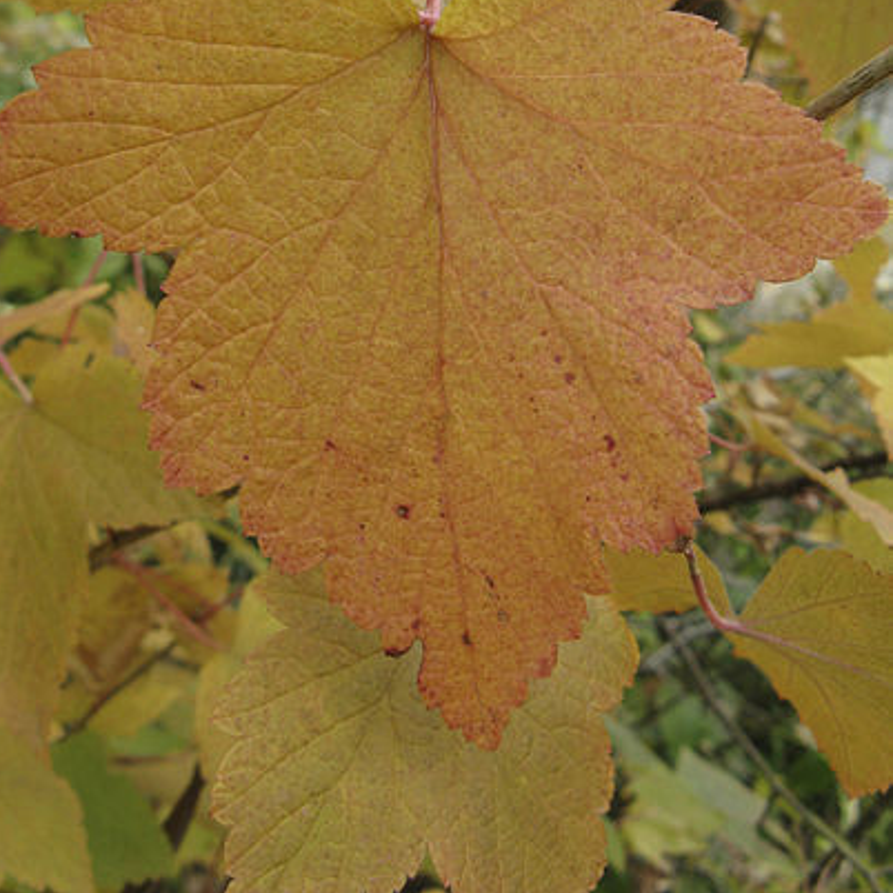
**Question:** Find the distance between the lobed leaf shape at pixel (436, 258) and the camera.
1) 56 cm 2) 14 cm 3) 22 cm 4) 35 cm
**Answer:** 2

